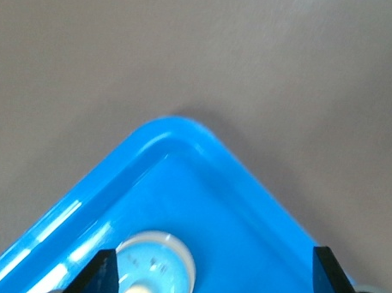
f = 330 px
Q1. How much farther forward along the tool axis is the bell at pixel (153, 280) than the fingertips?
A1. about 0.042 m

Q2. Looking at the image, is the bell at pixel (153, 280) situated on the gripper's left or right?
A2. left

